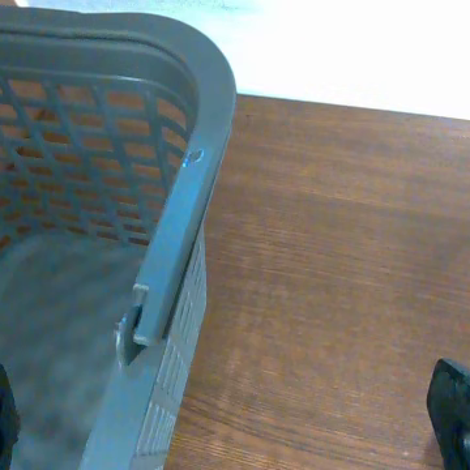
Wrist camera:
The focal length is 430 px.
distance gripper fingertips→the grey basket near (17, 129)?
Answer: 33.5 centimeters
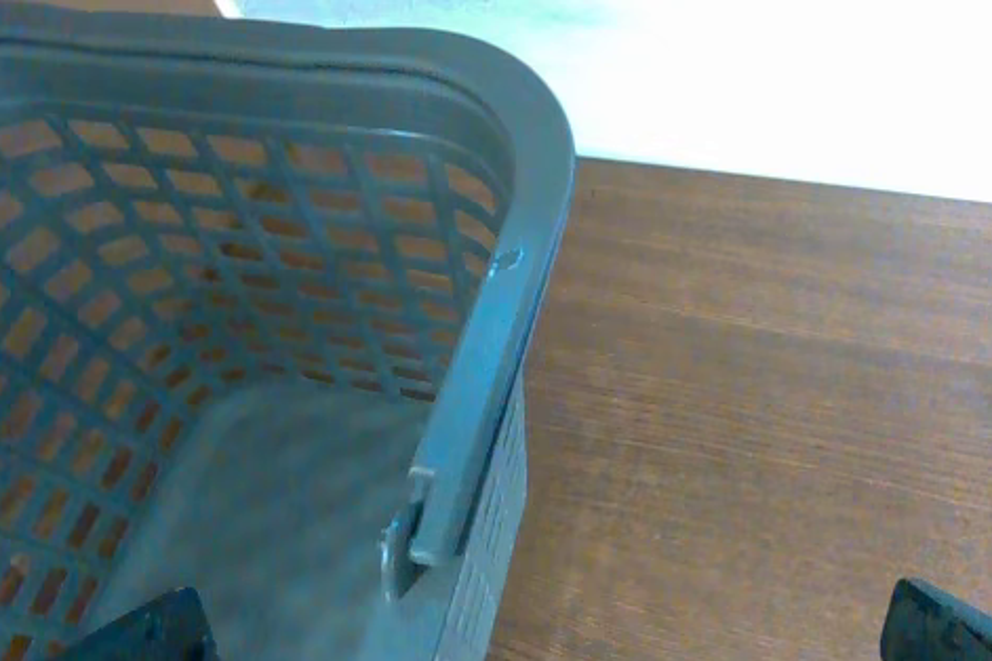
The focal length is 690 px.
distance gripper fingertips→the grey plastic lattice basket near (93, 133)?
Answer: 32.1 centimeters
